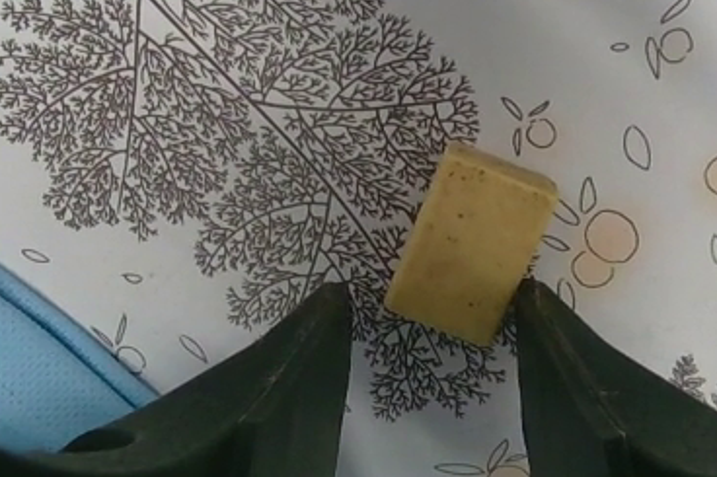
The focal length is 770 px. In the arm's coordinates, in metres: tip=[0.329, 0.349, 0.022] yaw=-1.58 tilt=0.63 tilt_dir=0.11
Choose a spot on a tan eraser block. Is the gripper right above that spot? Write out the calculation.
Tan eraser block: pixel (488, 207)
Where the gripper would land: (432, 299)
Gap right in the image ≈ 0.011 m
Gap up in the image ≈ 0.021 m
Image right, in the arm's axes = (cos(yaw), sin(yaw)) = (cos(-1.58), sin(-1.58)) = (-0.009, -1.000)
Image up, in the arm's axes = (-sin(yaw), cos(yaw)) = (1.000, -0.009)
Move = gap right · image right + gap up · image up = 0.011 · (-0.009, -1.000) + 0.021 · (1.000, -0.009) = (0.021, -0.011) m
New position = tip + move = (0.329, 0.349) + (0.021, -0.011) = (0.350, 0.338) m
Distance to move = √(0.021² + (-0.011)²) = 0.024 m
Lined up (within 0.02 m)? 0.024 ≥ 0.02, so no
